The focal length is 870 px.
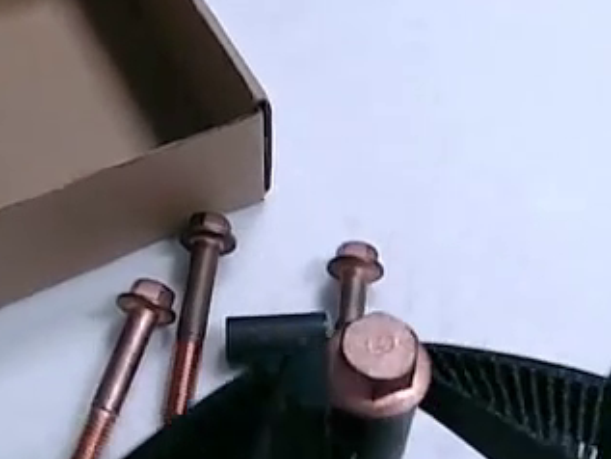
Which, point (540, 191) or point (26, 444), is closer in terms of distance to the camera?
point (26, 444)

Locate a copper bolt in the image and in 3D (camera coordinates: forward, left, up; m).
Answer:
(378,365), at (0.149, -0.013, -0.023)

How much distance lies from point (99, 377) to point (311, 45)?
0.175 m

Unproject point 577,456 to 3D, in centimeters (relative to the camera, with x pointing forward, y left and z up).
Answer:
(13.9, -4.4, -3.7)

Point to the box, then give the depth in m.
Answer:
(6, 116), 0.353 m

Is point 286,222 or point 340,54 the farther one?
point 340,54

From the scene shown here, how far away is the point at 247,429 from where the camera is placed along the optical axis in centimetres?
10.9

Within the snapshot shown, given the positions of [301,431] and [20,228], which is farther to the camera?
[20,228]

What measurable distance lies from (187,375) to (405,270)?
0.089 meters

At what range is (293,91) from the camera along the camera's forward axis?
0.370m

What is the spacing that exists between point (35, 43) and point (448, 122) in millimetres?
176

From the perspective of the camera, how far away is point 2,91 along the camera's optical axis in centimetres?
36.0

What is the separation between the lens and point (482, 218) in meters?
0.336

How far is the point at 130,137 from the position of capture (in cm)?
34.8

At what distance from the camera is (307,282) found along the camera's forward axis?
0.317 m

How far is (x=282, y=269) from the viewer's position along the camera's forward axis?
319 millimetres

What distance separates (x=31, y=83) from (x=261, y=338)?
15.5 centimetres

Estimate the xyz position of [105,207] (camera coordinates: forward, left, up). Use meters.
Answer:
(0.288, 0.065, 0.007)

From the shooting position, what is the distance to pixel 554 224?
33.5cm
